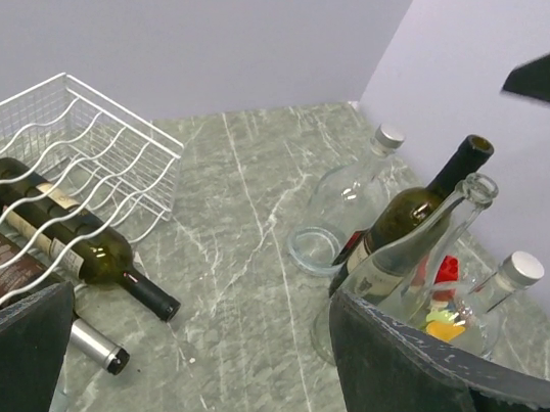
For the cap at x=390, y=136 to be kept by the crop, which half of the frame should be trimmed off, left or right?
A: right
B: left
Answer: B
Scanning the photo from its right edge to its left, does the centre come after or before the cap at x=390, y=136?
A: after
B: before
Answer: A
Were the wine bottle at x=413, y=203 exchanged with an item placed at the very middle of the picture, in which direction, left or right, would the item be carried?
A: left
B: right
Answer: B
